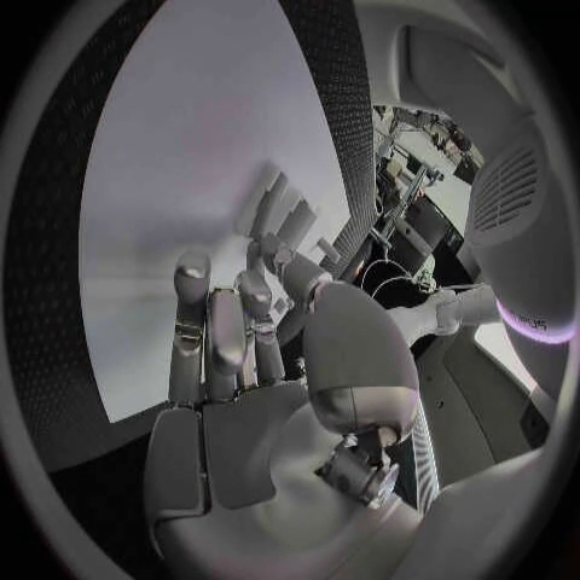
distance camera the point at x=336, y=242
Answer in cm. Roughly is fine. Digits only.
38
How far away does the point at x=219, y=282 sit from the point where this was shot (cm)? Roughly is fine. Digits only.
16
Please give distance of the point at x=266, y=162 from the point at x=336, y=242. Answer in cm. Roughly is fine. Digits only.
31
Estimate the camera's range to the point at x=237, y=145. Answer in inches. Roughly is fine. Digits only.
3
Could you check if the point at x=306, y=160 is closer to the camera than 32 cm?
yes
